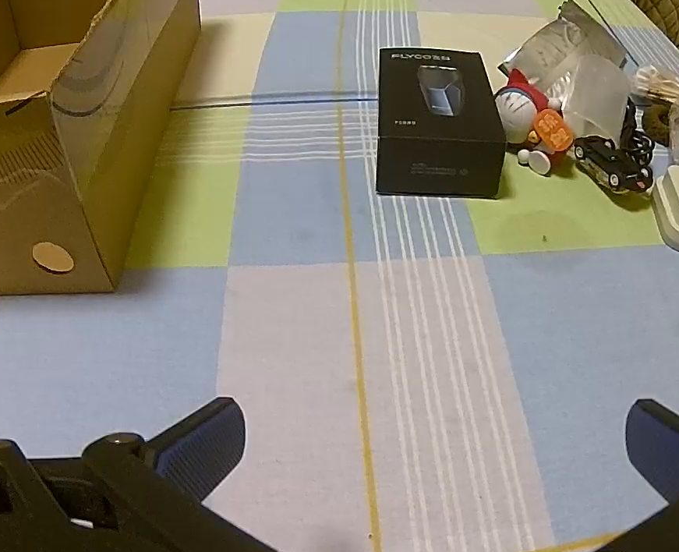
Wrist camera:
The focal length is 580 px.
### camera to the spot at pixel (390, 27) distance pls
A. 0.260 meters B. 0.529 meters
B. 0.529 meters

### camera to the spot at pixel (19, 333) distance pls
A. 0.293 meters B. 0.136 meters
A. 0.293 meters

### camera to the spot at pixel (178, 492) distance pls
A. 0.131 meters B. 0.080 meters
B. 0.080 meters

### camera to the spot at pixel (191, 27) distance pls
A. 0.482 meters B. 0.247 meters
A. 0.482 meters

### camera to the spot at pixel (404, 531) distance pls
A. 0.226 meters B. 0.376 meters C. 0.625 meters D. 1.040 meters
A. 0.226 meters

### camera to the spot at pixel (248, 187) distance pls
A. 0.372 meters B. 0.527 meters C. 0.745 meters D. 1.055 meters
A. 0.372 meters

